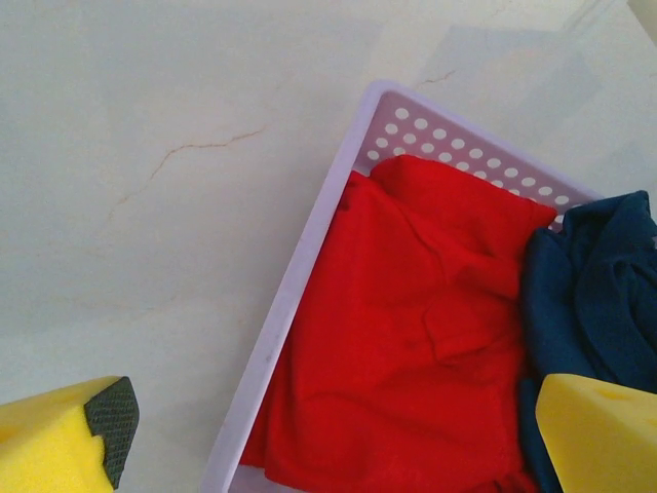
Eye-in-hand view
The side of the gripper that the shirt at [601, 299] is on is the right.
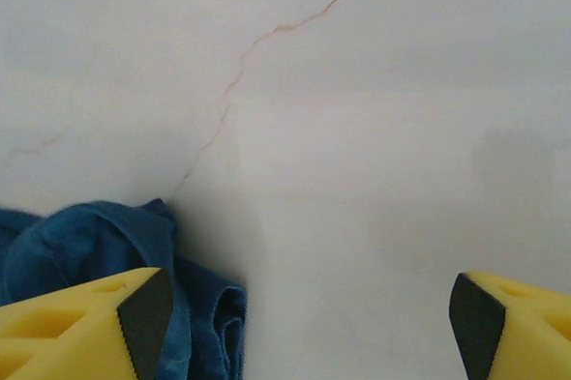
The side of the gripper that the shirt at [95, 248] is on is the left.
